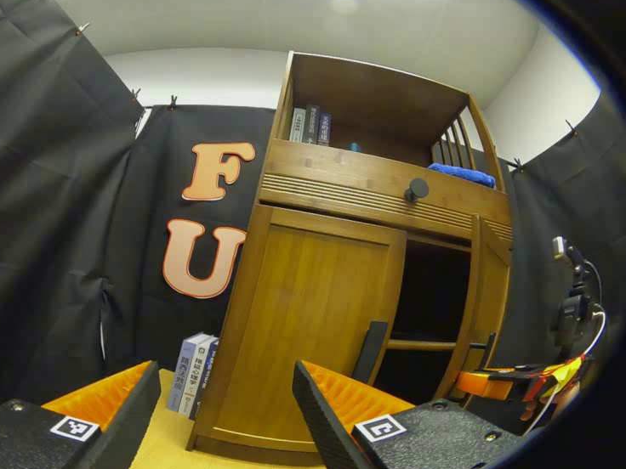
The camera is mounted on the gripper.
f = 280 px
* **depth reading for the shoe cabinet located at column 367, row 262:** 46.5 cm
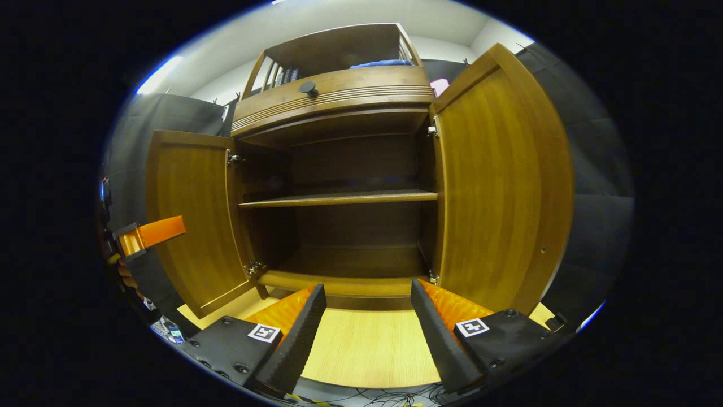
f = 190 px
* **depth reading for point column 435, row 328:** 7.3 cm
